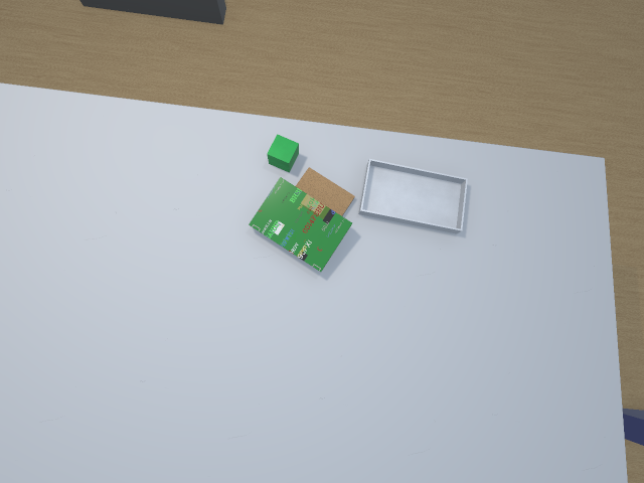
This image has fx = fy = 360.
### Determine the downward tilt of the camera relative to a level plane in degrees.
77 degrees

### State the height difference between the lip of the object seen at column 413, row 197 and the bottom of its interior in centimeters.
2.2 cm

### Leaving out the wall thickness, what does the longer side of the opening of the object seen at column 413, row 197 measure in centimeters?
18.9 cm

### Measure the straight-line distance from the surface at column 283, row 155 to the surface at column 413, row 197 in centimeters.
26.4 cm

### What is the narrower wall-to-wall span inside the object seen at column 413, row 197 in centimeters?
10.1 cm

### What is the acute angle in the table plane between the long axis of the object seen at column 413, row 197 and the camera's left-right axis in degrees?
11 degrees

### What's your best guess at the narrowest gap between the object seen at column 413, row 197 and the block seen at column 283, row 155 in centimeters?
13.7 cm

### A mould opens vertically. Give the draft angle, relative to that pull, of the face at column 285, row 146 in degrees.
90 degrees

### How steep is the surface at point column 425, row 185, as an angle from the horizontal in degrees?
0 degrees

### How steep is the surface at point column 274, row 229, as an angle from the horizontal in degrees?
9 degrees

